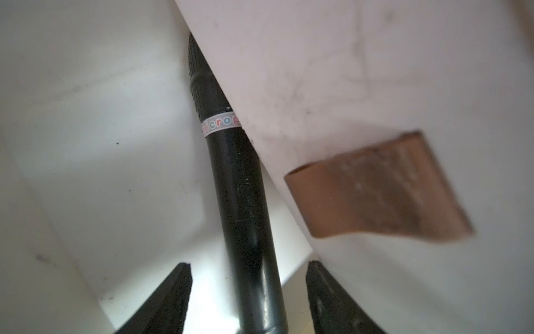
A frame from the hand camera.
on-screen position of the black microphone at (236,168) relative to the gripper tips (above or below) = above
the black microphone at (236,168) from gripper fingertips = 2.1 inches
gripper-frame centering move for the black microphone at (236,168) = left by 0.4 inches and up by 1.4 inches
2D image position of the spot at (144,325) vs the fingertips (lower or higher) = lower
